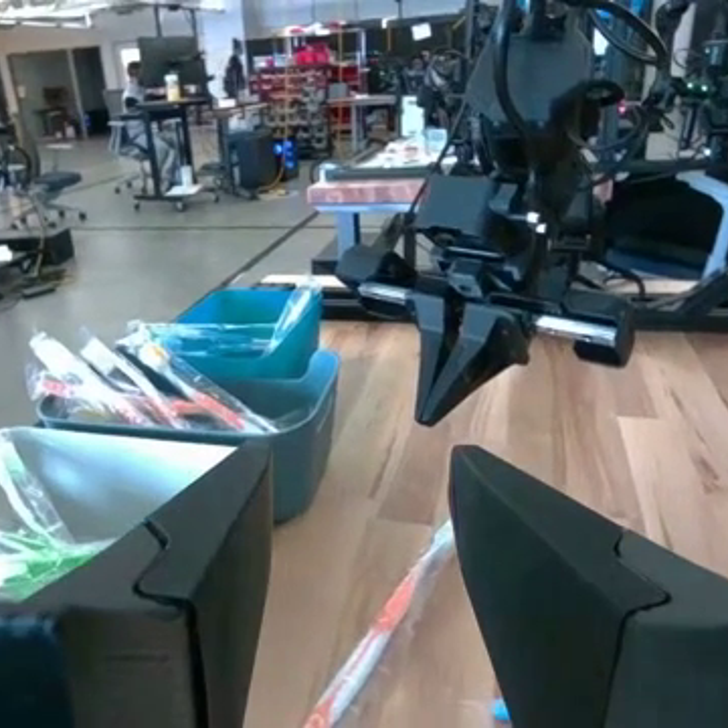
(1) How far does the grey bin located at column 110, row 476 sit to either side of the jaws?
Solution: left 13.7 cm
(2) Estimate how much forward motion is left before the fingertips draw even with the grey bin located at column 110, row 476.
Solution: 27.5 cm
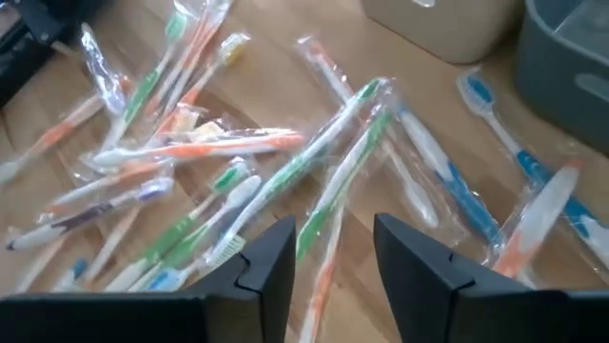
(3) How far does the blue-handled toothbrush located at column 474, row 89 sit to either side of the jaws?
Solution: right 10.2 cm
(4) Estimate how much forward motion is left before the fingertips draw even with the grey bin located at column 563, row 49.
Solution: 6.0 cm
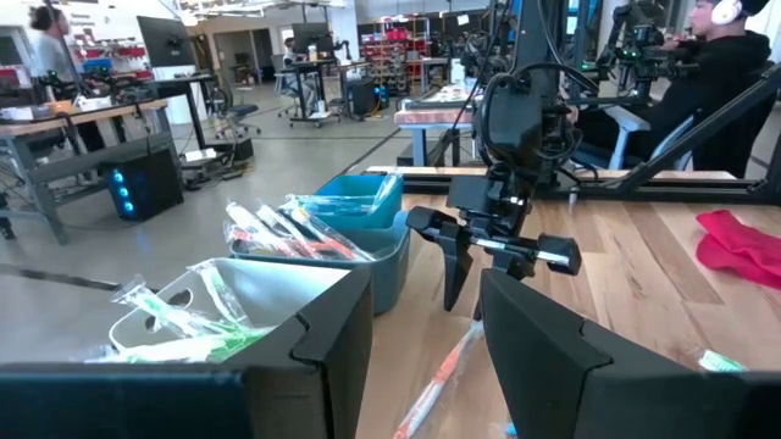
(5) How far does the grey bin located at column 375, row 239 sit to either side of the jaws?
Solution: left 3.5 cm
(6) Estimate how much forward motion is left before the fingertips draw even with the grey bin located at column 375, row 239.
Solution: 39.5 cm
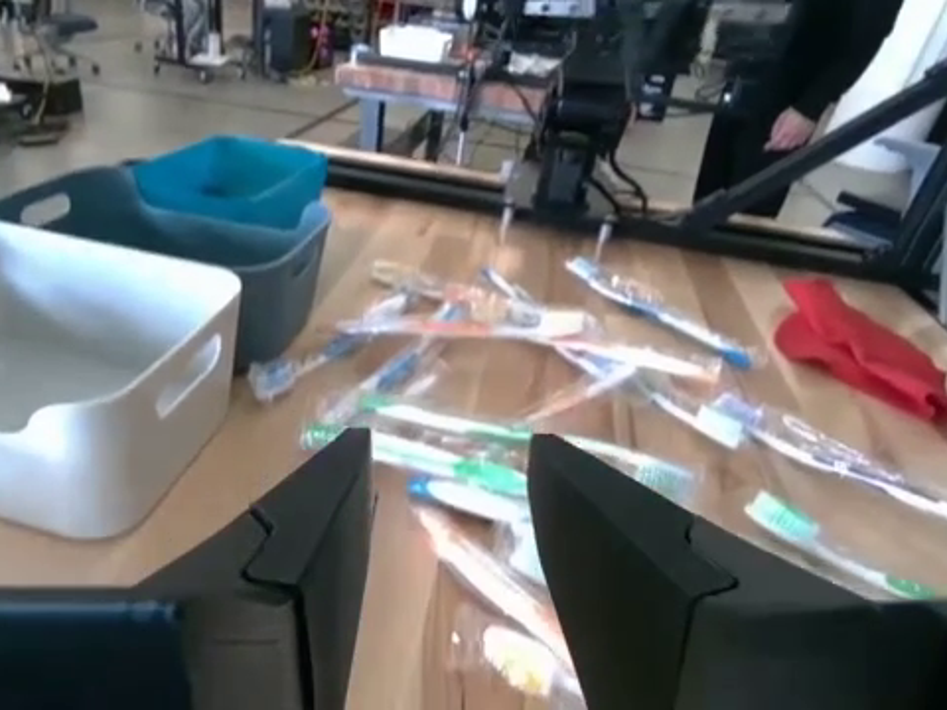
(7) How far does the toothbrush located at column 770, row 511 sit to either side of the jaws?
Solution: right 18.6 cm
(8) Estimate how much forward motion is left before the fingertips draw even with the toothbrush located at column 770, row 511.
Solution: 19.1 cm
